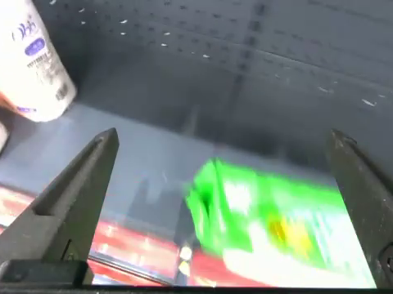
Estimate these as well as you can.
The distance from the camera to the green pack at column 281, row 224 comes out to 21 cm.
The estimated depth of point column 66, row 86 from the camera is 37 cm.
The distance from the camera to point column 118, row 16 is 42 cm.
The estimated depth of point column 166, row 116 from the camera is 39 cm.
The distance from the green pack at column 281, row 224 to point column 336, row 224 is 4 cm.
